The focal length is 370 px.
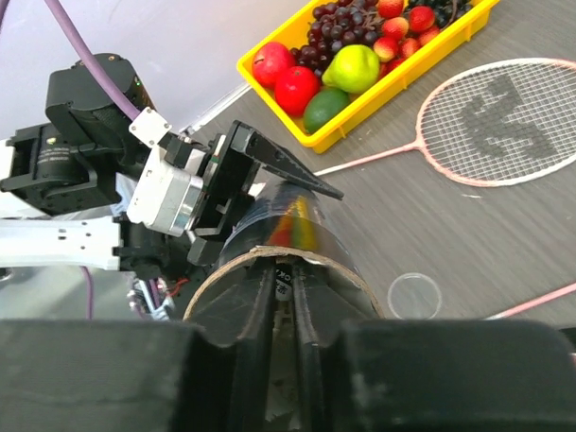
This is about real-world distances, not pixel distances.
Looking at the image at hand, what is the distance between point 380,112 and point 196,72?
0.372 m

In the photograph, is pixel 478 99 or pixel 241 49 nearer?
pixel 478 99

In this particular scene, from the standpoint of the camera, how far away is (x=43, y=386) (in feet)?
0.101

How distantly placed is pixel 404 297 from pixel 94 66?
425mm

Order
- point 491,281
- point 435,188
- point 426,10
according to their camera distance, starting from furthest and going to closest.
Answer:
point 426,10, point 435,188, point 491,281

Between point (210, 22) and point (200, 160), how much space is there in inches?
20.39

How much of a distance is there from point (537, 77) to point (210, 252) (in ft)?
1.737

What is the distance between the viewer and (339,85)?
576 mm

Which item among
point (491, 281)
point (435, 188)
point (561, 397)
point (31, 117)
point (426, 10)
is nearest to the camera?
point (561, 397)

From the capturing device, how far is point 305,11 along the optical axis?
0.653 metres

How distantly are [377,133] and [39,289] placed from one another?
2.312ft

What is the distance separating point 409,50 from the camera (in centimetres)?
57.7

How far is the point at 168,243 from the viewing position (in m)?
0.535

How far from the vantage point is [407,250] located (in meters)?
0.507

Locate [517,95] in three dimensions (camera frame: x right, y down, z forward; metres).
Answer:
(0.330, -0.174, 0.526)

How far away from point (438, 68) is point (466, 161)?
0.176 metres

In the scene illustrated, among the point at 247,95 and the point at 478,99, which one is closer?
the point at 478,99

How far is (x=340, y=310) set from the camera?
89mm

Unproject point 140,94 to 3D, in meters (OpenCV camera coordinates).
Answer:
(-0.108, -0.089, 0.270)

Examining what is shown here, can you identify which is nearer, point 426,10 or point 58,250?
point 58,250

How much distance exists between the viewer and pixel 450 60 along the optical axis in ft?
1.931

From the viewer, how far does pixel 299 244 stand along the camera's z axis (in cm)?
12.8

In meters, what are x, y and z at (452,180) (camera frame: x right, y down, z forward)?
(0.232, -0.050, 0.519)
